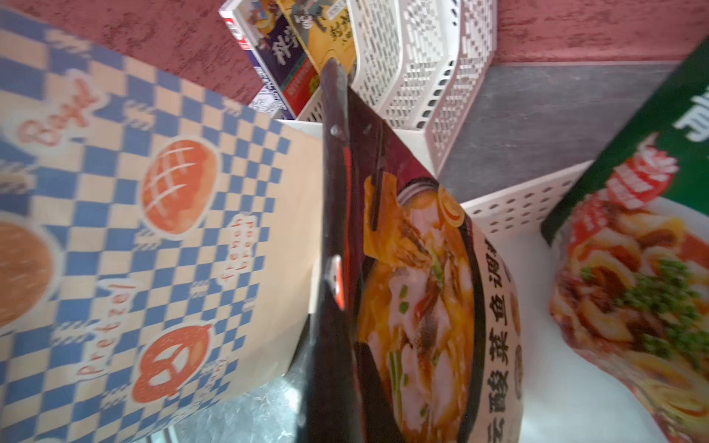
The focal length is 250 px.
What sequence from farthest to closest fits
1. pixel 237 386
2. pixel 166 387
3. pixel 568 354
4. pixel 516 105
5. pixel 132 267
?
pixel 516 105 > pixel 237 386 > pixel 568 354 > pixel 166 387 > pixel 132 267

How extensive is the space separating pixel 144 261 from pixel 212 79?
71.5 centimetres

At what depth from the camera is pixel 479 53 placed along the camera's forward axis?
0.367 metres

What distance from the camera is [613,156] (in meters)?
0.185

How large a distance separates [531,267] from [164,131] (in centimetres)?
32.4

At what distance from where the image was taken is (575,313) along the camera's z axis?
0.192m

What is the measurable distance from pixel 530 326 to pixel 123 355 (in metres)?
0.315

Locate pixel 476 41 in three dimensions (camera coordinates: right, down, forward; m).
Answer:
(0.178, -0.231, 0.348)

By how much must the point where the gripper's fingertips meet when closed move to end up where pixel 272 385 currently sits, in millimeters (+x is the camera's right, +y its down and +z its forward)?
(-103, 155, 231)

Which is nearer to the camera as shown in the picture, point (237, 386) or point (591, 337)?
point (591, 337)

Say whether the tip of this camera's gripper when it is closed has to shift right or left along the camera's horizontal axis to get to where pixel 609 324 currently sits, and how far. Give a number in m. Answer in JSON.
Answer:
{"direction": "right", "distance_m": 0.179}

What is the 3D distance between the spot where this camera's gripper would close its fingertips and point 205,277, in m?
0.127

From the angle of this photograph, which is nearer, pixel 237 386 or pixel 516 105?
pixel 237 386

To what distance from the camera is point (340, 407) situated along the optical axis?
56 millimetres

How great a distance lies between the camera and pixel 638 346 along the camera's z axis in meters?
0.157

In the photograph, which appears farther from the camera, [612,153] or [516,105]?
[516,105]

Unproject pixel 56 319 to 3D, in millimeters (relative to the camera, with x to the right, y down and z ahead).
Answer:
(-138, 45, 117)

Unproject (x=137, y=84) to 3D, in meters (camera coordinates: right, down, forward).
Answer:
(-0.103, -0.060, 0.119)

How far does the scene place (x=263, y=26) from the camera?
0.357 metres

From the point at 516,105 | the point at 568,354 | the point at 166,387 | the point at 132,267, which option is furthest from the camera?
the point at 516,105

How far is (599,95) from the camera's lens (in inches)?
12.28

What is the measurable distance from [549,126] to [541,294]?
21.2 cm

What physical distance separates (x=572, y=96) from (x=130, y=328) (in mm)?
504

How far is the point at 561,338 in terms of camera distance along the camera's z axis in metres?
0.221

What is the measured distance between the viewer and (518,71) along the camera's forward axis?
386 mm

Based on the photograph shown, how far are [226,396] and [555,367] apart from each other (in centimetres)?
30.1

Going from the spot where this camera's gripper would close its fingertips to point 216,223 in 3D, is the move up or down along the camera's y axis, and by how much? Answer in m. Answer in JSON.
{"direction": "up", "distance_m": 0.046}
